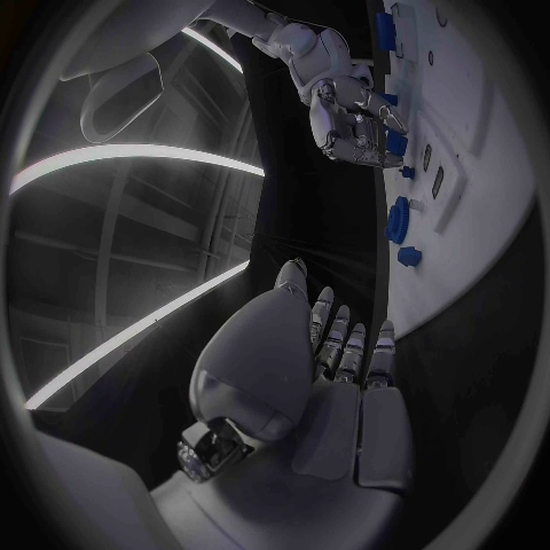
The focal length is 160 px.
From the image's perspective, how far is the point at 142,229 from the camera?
1.52m

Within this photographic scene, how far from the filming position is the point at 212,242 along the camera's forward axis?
7.508 ft

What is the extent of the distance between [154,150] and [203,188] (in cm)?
122.2

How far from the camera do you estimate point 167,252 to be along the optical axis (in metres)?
1.90

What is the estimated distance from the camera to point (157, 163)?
146.6 centimetres

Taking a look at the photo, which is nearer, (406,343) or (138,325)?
(406,343)

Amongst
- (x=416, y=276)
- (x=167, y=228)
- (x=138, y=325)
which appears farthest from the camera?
(x=167, y=228)

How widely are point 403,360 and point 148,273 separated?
2.54 meters

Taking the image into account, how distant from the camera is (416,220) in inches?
4.46

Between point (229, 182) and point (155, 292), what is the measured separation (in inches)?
70.89

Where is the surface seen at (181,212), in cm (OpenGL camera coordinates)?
(-140.3, 74.6, -197.7)

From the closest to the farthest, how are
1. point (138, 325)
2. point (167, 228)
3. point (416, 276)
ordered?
point (416, 276)
point (138, 325)
point (167, 228)

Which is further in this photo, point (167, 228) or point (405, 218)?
point (167, 228)

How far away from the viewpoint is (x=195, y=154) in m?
1.37

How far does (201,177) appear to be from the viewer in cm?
210.4

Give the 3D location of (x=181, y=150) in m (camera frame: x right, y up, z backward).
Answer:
(-0.970, 1.017, -1.219)

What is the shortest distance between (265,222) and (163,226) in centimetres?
133.1

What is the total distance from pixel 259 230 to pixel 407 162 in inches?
57.91

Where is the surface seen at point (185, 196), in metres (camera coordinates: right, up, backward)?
(-1.356, 0.937, -1.960)

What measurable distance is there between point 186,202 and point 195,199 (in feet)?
0.53

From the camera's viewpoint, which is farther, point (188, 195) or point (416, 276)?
point (188, 195)

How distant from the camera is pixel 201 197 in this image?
220.4 cm

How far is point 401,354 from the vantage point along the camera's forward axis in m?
0.12
